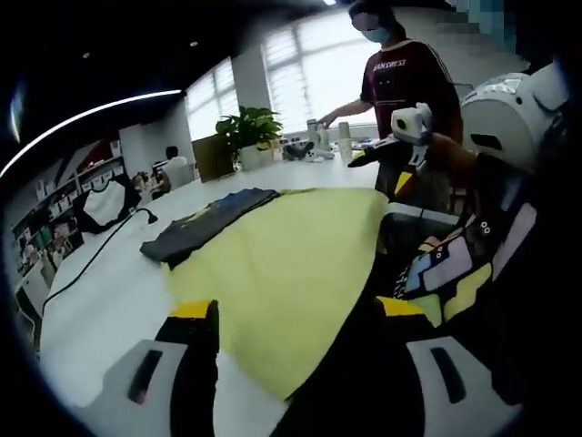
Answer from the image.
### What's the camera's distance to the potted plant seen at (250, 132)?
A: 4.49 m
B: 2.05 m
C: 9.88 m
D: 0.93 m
D

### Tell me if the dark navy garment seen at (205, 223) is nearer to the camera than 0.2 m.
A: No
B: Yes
A

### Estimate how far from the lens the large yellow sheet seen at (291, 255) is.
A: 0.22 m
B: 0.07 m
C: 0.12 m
A

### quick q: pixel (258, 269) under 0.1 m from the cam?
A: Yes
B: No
B

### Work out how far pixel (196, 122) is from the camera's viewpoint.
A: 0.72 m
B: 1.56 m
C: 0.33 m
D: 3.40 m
D

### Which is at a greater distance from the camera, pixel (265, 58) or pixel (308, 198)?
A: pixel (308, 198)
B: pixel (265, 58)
B

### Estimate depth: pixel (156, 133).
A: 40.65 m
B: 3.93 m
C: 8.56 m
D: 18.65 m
B

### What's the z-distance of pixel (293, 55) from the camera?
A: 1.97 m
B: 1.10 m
A

